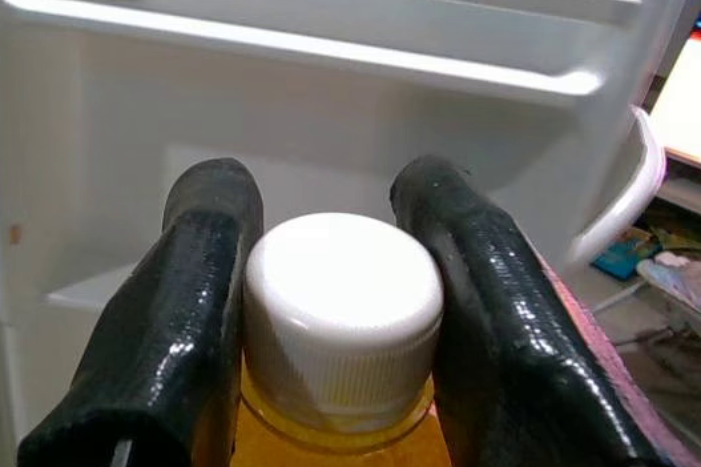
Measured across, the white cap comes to 24 mm.
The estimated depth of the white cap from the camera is 68 mm.
